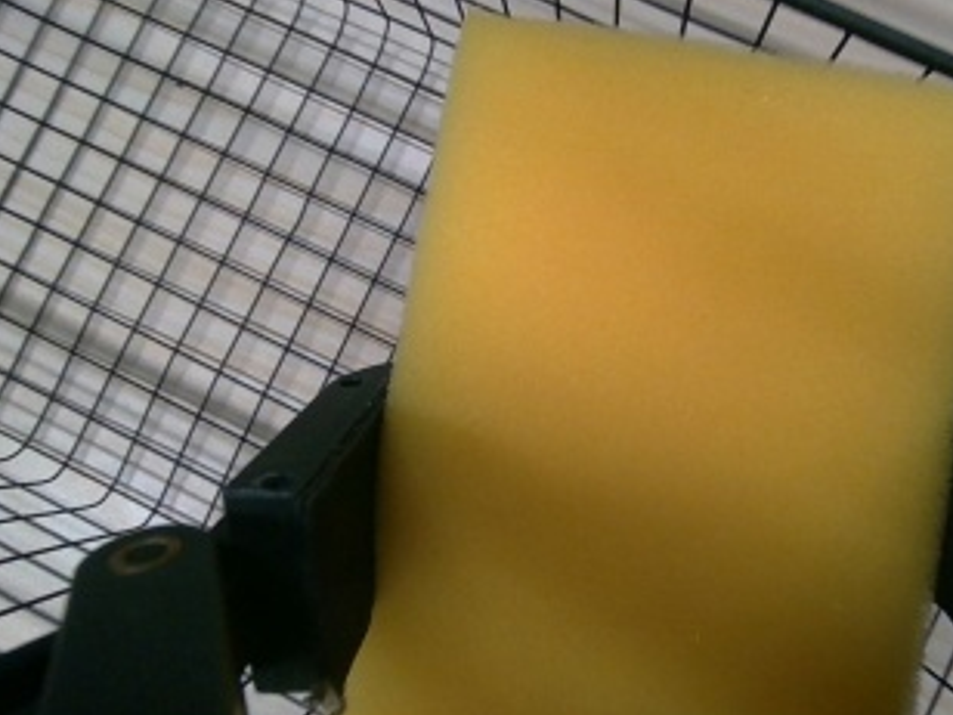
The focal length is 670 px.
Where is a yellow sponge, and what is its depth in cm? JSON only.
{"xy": [676, 400], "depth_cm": 7.7}
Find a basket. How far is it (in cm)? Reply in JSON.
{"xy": [181, 134], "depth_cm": 18.0}
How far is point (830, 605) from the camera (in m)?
0.076
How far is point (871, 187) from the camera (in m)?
0.075
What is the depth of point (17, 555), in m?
0.158
